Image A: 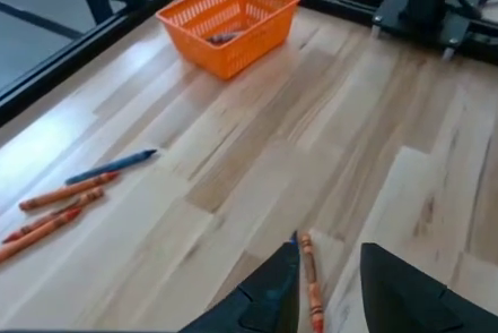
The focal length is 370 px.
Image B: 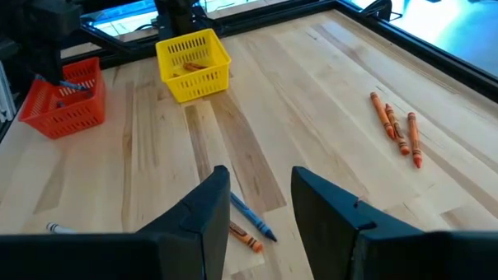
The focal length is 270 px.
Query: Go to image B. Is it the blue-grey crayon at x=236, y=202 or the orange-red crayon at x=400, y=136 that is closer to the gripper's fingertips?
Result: blue-grey crayon
